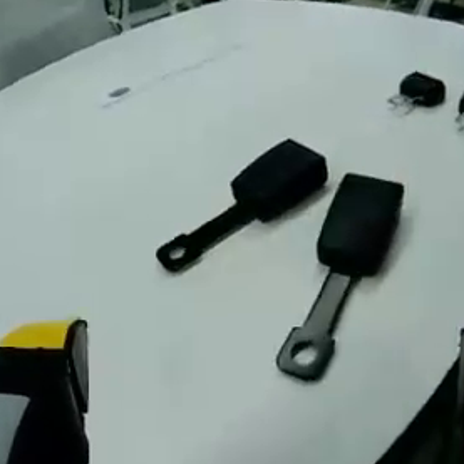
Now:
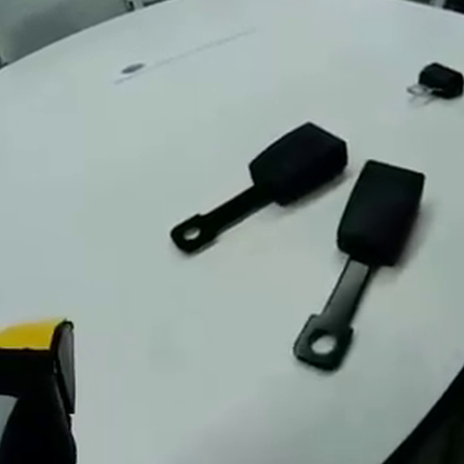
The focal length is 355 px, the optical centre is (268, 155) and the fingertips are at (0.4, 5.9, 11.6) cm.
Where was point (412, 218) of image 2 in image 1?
[392, 228]
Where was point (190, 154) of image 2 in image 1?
[175, 175]
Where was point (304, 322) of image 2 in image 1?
[286, 335]
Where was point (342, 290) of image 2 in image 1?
[323, 302]
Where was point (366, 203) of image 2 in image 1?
[344, 216]
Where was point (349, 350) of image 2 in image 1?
[331, 361]
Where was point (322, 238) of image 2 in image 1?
[303, 252]
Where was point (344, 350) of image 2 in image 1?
[326, 361]
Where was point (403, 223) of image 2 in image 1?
[383, 234]
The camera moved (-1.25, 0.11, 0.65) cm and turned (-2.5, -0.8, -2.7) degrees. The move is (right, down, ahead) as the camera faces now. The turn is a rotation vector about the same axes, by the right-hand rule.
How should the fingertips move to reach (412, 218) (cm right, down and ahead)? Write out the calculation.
Same point in image 1: (392, 228)
Lens distortion: too large to triangulate
Depth ≈ 23.2 cm
Right of the camera ≈ 10.1 cm
Down from the camera ≈ 4.4 cm
From the fingertips = (right, down, depth) - fingertips = (10.1, 4.4, 23.2) - (0.4, 5.9, 11.6) = (9.7, -1.5, 11.6) cm
Between the fingers? no
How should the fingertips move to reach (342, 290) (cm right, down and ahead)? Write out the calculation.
Same point in image 1: (323, 302)
Lens distortion: too large to triangulate
Depth ≈ 21.1 cm
Right of the camera ≈ 4.7 cm
Down from the camera ≈ 8.6 cm
From the fingertips = (right, down, depth) - fingertips = (4.7, 8.6, 21.1) - (0.4, 5.9, 11.6) = (4.3, 2.7, 9.5) cm
Between the fingers? no
